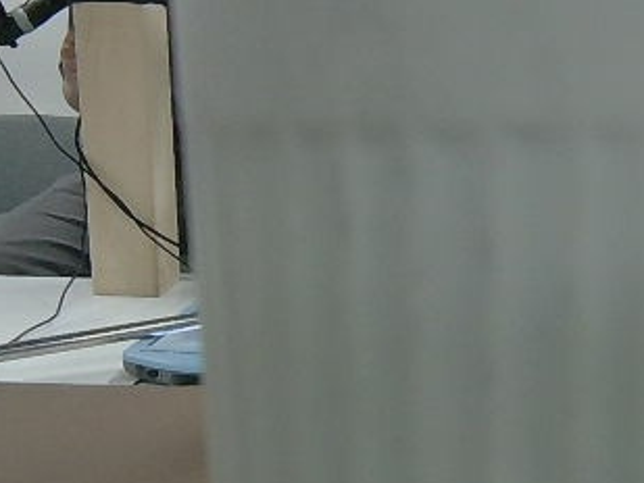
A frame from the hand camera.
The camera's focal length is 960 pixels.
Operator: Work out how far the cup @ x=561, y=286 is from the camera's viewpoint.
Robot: ~136 mm
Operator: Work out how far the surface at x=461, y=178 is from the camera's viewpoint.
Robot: ~136 mm
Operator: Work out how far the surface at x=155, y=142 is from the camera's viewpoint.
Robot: ~1347 mm
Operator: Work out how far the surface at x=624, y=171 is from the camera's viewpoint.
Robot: ~132 mm
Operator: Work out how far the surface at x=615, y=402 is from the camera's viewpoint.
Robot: ~139 mm
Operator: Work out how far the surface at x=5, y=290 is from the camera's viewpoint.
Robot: ~1402 mm
